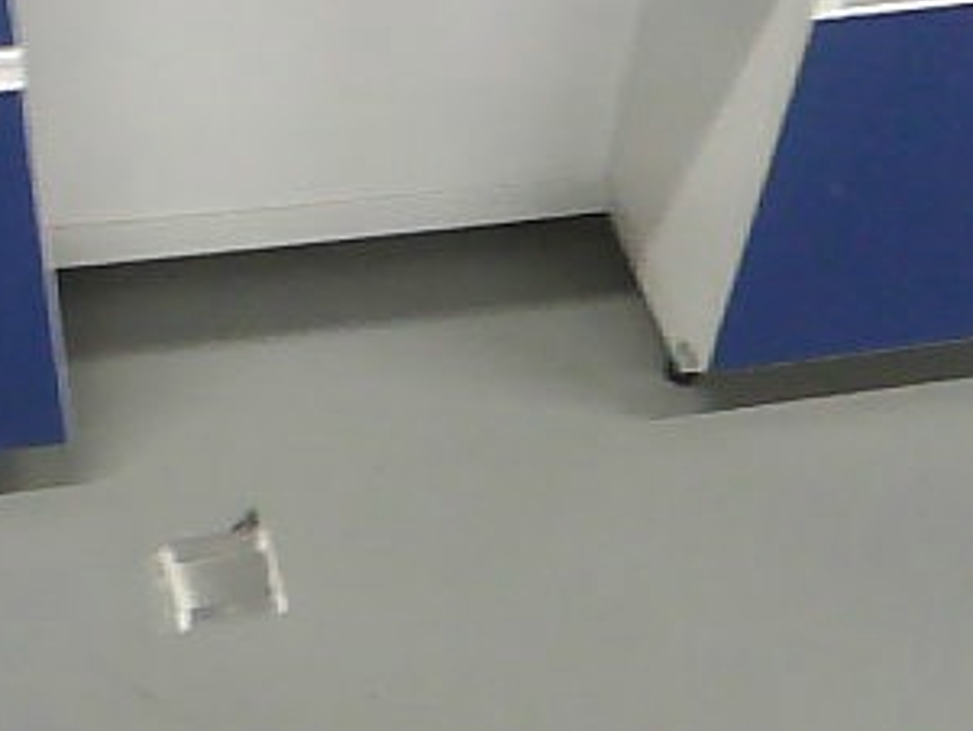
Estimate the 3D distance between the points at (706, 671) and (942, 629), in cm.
26.4
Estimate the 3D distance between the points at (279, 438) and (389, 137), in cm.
37.4
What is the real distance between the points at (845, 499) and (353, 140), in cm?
67.8
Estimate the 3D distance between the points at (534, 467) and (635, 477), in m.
0.108
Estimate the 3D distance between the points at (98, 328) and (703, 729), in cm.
85.2
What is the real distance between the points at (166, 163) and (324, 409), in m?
0.329
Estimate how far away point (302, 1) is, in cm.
167.2
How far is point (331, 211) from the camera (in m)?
1.891
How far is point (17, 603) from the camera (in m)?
1.627
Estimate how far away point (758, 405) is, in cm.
178.4
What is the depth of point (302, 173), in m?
1.843
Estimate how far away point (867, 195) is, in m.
1.575
